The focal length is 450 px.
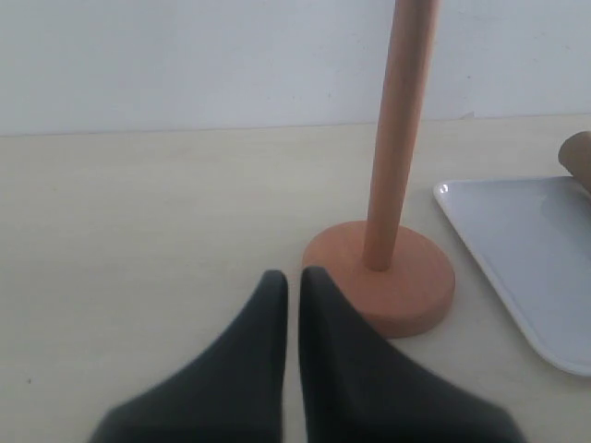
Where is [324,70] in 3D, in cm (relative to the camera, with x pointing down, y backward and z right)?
(-18.3, -64.0, 4.3)

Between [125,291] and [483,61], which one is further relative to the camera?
[483,61]

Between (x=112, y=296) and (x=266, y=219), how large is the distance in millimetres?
168

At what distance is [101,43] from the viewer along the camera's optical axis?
1.934 ft

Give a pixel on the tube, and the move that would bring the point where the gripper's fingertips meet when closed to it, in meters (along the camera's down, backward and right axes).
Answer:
(579, 159), offset (-0.078, -0.386, 0.313)

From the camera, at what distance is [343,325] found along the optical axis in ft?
0.28

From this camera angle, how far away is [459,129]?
0.68 meters

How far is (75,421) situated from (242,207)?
262mm

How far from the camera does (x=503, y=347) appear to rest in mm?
340

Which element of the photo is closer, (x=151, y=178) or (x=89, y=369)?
(x=89, y=369)

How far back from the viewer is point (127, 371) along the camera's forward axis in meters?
0.32

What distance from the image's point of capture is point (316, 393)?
0.09 metres

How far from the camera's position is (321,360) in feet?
0.25

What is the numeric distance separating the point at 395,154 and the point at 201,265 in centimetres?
21.3

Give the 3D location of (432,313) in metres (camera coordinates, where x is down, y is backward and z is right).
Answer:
(0.085, -0.344, 0.104)

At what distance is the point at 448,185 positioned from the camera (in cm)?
53.1

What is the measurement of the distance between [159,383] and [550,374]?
27.1 cm
